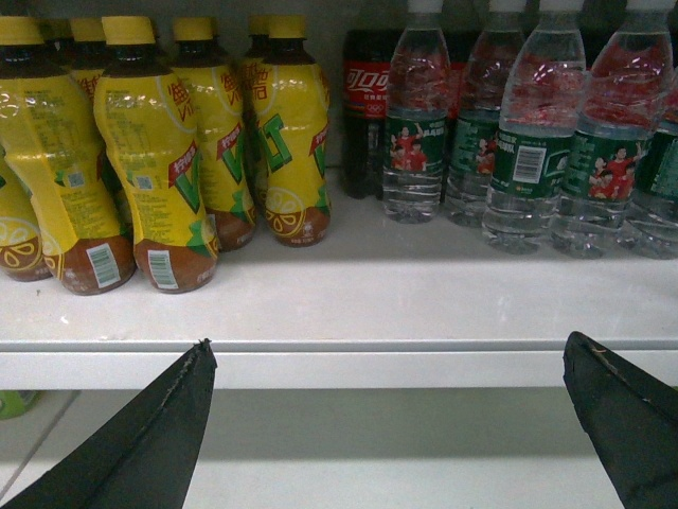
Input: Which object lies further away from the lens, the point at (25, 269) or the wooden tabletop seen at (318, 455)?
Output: Wooden tabletop not found.
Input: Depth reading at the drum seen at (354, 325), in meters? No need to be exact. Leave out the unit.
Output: Not in the image.
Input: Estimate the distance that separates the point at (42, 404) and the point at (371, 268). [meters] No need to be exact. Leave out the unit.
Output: 0.49
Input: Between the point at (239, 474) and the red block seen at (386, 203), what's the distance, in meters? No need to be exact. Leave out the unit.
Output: Not in view.
